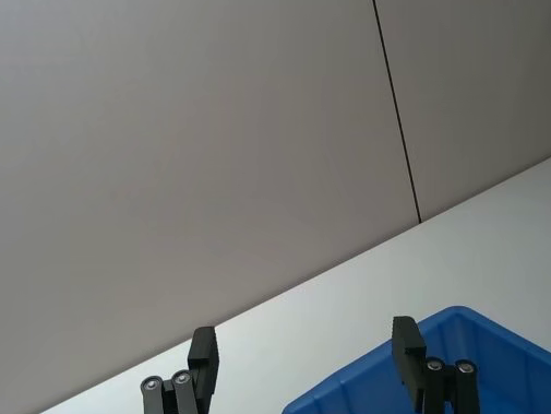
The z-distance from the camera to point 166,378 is 50 cm.
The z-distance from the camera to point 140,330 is 54 cm.
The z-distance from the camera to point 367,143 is 61 cm.
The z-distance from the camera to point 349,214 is 63 cm.
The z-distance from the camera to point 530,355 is 30 cm.
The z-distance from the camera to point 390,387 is 33 cm.
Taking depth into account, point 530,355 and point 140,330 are 42 cm apart.
